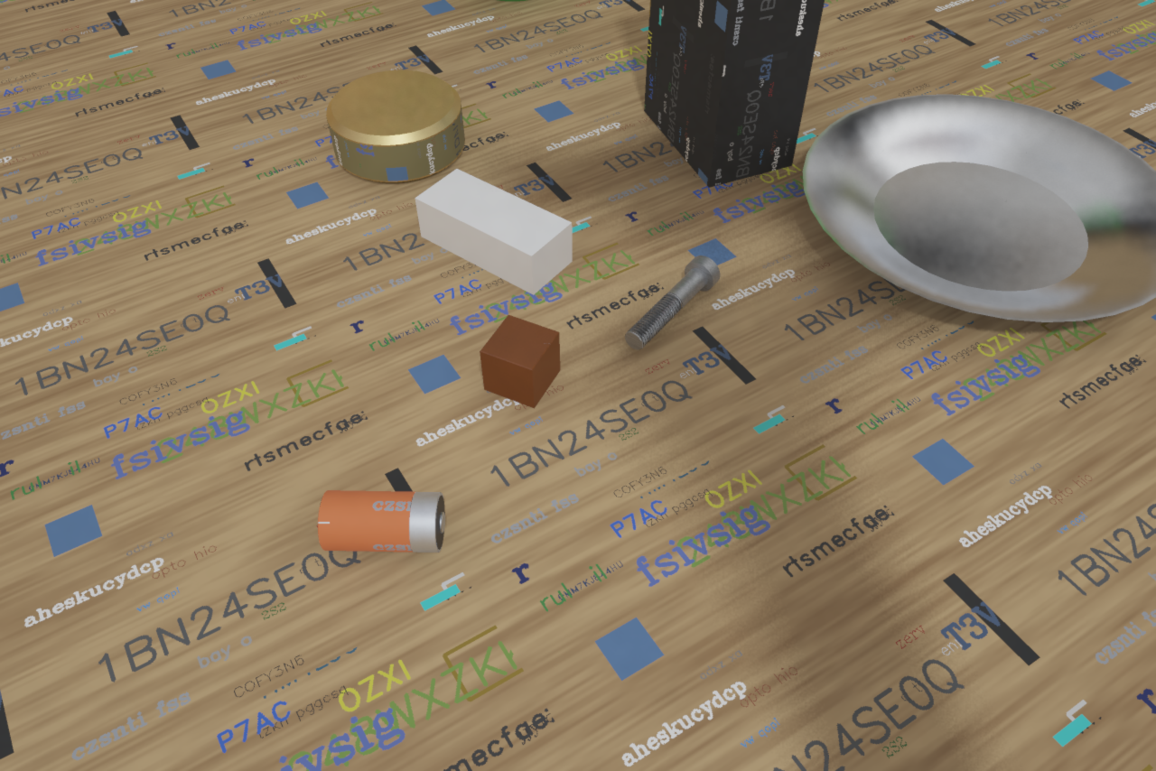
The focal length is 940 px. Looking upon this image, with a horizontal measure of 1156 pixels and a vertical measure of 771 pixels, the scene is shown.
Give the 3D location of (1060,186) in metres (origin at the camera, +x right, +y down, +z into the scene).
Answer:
(0.298, -0.123, 0.578)

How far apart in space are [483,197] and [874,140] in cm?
25.5

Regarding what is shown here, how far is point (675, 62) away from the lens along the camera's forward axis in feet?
1.906

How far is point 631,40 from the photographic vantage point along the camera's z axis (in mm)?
714

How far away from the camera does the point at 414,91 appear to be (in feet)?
1.969

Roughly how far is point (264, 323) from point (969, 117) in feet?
1.502

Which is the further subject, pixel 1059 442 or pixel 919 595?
pixel 1059 442

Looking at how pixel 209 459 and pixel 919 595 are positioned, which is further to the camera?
pixel 209 459

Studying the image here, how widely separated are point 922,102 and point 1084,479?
28.8 cm

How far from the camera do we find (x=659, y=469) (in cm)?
44.2

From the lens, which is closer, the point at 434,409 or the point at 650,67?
the point at 434,409

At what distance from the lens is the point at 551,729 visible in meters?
0.359

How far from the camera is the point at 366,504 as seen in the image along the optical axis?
398mm

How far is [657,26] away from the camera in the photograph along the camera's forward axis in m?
0.589

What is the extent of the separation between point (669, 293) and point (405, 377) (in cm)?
14.7

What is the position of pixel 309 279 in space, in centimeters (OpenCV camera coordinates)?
(-15.3, -6.0, 53.3)

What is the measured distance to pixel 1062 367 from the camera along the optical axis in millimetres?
484
